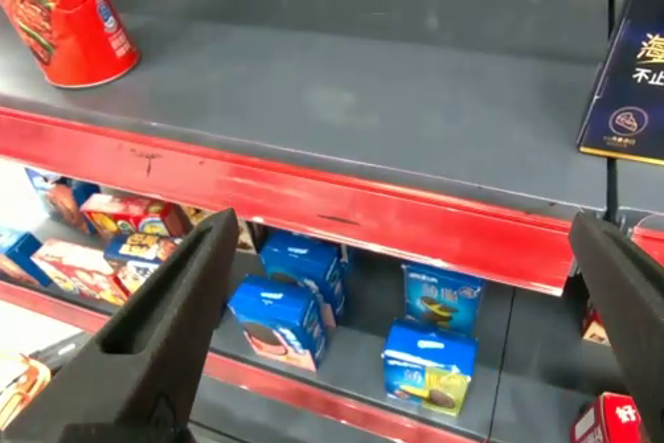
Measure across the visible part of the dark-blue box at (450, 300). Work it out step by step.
True size ≈ 9.7 cm
Endpoints: (405, 289), (478, 307)
Size in the image = sqrt((478 - 405)^2 + (307 - 289)^2) = 75 px
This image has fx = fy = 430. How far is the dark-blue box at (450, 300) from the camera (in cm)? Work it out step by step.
Depth = focal length * true size / size in the image = 430 * 9.7 / 75 = 55.6 cm
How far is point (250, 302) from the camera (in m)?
0.57
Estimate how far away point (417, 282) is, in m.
0.56
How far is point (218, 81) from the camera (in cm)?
30.9
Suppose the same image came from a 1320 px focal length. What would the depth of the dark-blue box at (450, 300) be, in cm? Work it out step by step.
Depth = focal length * true size / size in the image = 1320 * 9.7 / 75 = 170.7 cm
